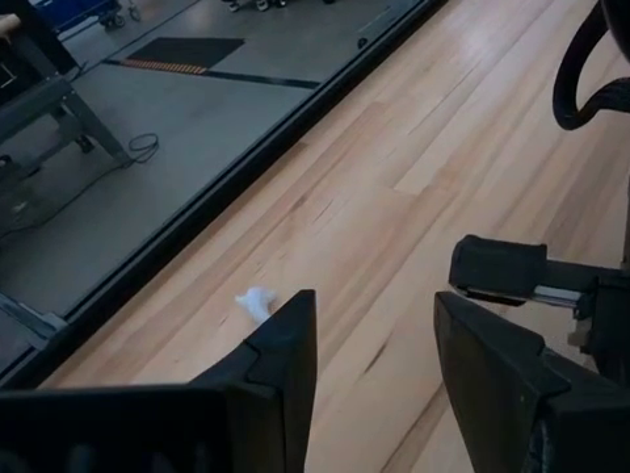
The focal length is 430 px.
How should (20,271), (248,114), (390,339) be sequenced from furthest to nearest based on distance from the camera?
(248,114) > (20,271) > (390,339)

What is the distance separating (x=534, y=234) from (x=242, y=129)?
2.20 meters

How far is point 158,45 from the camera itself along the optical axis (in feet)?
13.07

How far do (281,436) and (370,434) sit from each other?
0.527 feet

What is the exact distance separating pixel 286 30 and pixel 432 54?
3.01m

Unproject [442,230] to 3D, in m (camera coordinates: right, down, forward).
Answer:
(0.085, -0.004, 0.277)

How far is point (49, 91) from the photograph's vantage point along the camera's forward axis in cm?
234.3

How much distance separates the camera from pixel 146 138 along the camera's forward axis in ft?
8.75

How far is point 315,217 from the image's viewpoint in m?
0.33

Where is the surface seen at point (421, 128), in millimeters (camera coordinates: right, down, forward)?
(93, -94, 363)

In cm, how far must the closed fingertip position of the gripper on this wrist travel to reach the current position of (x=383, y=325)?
14.2

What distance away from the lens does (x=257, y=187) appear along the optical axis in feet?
1.29

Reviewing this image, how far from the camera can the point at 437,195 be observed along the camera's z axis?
301 mm

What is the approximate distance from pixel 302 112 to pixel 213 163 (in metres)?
1.83

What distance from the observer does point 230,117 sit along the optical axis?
2.47 m

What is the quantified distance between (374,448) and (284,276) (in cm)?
13.5

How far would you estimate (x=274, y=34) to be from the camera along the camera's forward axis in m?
3.18

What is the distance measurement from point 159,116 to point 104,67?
1.74 metres

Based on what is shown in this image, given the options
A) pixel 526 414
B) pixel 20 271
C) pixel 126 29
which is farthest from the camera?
pixel 126 29

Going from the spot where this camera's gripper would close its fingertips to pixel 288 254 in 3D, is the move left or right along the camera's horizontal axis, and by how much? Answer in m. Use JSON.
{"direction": "left", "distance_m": 0.039}

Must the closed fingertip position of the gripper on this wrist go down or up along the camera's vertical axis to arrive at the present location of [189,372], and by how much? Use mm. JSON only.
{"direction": "down", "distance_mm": 65}

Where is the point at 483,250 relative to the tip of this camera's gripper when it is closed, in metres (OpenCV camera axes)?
(0.043, -0.015, 0.046)

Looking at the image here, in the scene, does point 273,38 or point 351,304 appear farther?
point 273,38

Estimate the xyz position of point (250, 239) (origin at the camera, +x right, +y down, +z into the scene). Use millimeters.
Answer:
(-51, 3, 344)

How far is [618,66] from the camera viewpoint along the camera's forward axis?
32.5cm

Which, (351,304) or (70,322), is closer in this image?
(351,304)

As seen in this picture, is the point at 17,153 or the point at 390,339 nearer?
the point at 390,339
